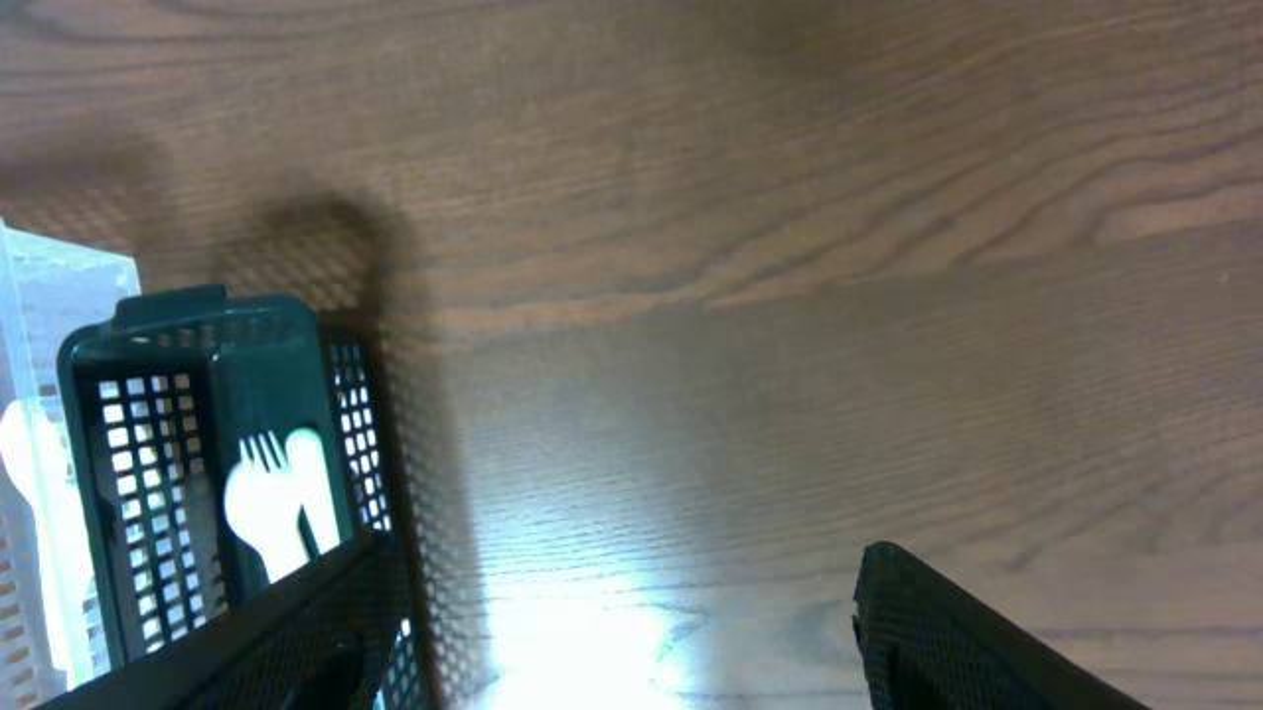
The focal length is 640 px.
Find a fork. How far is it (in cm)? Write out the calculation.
Pixel: (261, 490)
Edges: (229, 524), (298, 491)
Size in pixels = sqrt((298 - 229)**2 + (524 - 491)**2) = 76 px
True size ~ 4.6 cm
Depth = focal length * true size / size in pixels = 640 * 4.6 / 76 = 38.7 cm
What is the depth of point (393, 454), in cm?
38.3
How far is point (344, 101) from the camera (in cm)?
38.0
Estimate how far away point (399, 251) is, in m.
0.38
